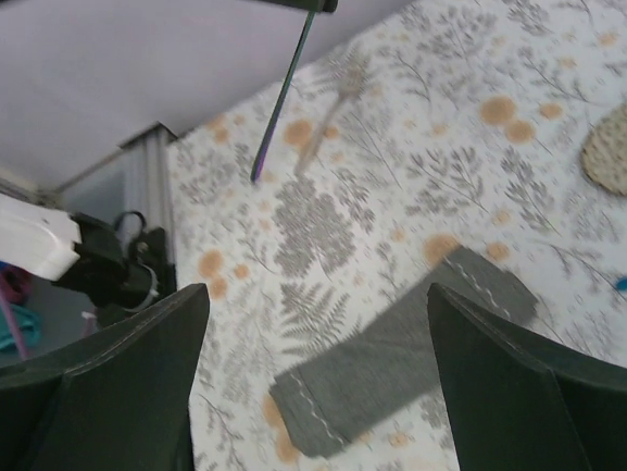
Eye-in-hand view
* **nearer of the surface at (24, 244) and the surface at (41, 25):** the surface at (24, 244)
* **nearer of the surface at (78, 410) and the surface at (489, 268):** the surface at (78, 410)
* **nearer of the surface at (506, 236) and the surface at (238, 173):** the surface at (506, 236)
